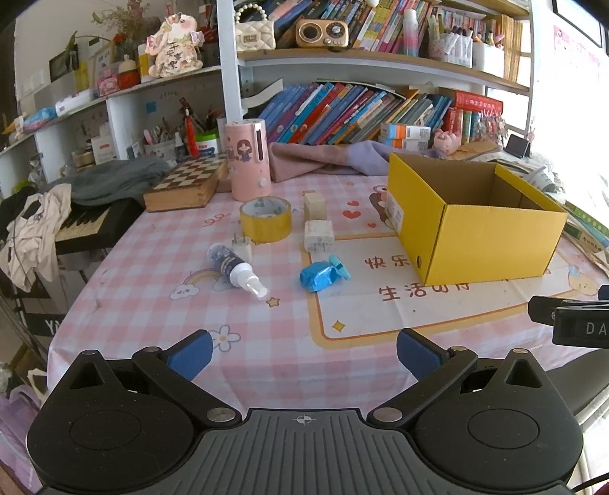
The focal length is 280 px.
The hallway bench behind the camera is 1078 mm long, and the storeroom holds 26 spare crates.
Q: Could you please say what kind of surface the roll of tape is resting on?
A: It is resting on a table covered with a pink and white checked cloth.
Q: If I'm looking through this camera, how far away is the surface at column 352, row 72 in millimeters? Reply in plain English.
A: I'd say 819 millimetres.
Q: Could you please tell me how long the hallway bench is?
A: 1078 mm
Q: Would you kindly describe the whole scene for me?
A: A black two-fingered gripper reaches towards a table holding an open box, a roll of tape and several small items. Behind the table are shelves filled with books and assorted ornaments. Part of a keyboard and some clothing can be seen on the left.
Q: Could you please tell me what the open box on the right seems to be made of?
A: It seems to be made of cardboard.
